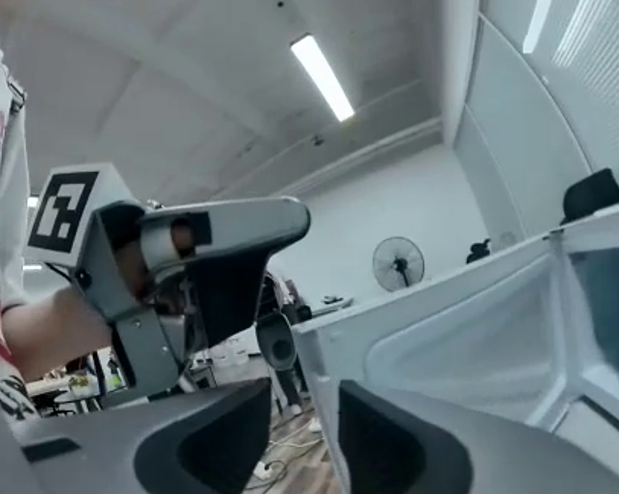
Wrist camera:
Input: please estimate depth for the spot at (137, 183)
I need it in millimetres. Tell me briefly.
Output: Relative to the camera, the spot at (137, 183) sits at a depth of 3584 millimetres.
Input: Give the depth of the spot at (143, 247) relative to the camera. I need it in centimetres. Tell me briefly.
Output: Looking through the camera, the spot at (143, 247) is about 12.1 centimetres away.
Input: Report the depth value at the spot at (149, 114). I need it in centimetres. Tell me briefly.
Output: Measured from the camera, the spot at (149, 114) is 251.5 centimetres away.
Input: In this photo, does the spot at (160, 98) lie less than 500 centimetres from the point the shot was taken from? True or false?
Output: true
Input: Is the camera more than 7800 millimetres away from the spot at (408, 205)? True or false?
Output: false
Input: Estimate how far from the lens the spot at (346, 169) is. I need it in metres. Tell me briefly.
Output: The spot at (346, 169) lies at roughly 3.796 metres from the camera.
